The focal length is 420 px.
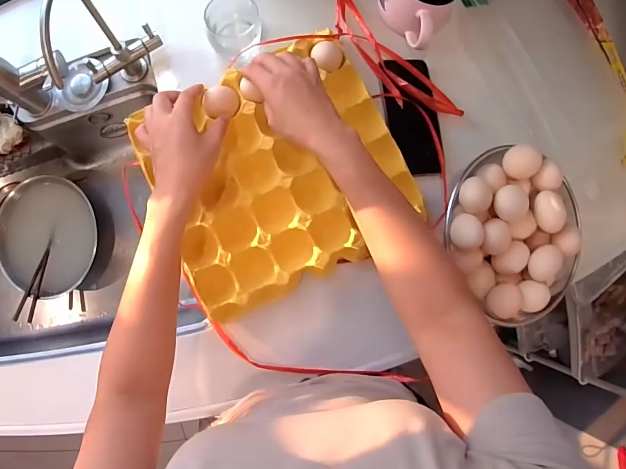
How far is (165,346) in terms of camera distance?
393 millimetres

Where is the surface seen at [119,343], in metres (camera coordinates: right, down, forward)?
(-0.178, 0.108, 0.363)

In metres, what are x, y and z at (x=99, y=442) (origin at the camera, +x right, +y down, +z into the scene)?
(-0.168, 0.185, 0.297)

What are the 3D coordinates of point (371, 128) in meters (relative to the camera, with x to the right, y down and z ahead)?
(0.076, -0.127, 0.509)

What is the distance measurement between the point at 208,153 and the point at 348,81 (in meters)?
0.209

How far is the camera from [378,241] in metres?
0.406

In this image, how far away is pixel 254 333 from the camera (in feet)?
1.689

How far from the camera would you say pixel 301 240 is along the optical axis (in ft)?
1.628

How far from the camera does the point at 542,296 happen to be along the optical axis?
477mm

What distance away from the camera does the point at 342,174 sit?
0.407m

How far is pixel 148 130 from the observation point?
42.8cm

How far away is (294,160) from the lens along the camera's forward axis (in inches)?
20.81

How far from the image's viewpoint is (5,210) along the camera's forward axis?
24.43 inches
